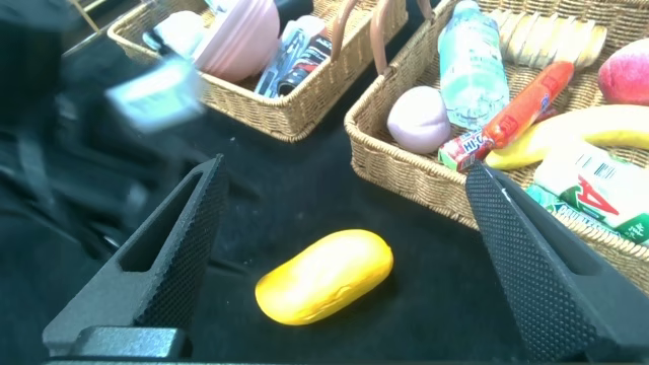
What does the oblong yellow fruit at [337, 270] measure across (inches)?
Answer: 2.2 inches
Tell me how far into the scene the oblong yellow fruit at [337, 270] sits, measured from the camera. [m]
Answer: 0.264 meters
